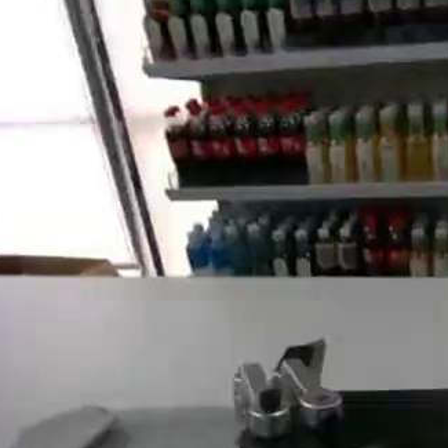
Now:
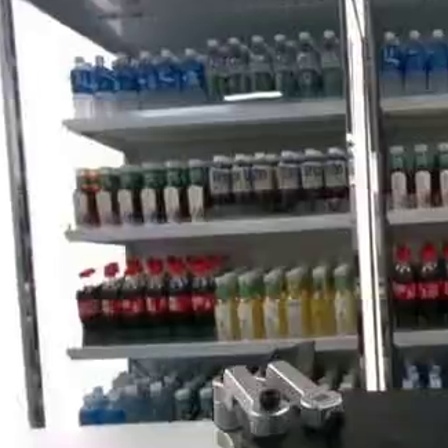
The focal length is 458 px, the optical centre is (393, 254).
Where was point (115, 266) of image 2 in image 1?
[196, 104]
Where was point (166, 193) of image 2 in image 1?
[242, 18]
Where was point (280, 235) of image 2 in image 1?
[364, 68]
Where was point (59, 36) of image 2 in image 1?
out of view
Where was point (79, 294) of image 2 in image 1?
[167, 134]
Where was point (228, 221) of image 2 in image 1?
[314, 51]
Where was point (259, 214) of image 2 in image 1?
[348, 43]
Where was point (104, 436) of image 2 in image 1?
[259, 289]
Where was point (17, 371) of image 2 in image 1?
[115, 207]
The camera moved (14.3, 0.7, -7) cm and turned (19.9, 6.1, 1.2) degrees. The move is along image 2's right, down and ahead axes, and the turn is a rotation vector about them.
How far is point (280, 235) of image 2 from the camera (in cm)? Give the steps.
Match in image 1: (364, 68)
Lens distortion: small
Without the rotation = (364, 68) rotated by (-19.9, -6.1, -1.2) degrees = (316, 236)
Shift in x = 316 - 280 = 36 px
Pixels from centre = 316 - 393 = -77 px
Depth = (focal length * move right - pixels from centre * move ahead) / shift = (458 * 14.3 - (-77) * (-7)) / 36 = (6549.4 - 539) / 36 = 6010.4 / 36 = 167.0 cm
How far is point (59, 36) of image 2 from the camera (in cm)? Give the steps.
Match in image 1: out of view, so can't triangulate
Depth by eye: about 143.4 cm
